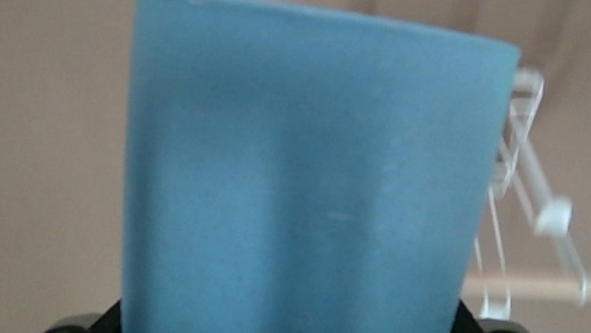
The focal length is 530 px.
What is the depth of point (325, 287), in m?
0.133
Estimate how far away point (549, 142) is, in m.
0.513
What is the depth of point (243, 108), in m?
0.120
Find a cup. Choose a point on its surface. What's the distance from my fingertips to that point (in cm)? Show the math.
Where the fingertips would meet: at (295, 298), depth ≈ 16.4 cm
Cup: at (311, 146), depth ≈ 12.2 cm
Ahead = object depth − fingertip depth = 12.2 − 16.4 = -4.2 cm
Right of the fingertips ≈ 0.6 cm
Down from the fingertips ≈ -5.1 cm
Total distance = √(ahead² + right² + down²) = √((-4.2)² + 0.6² + (-5.1)²) = 6.6 cm
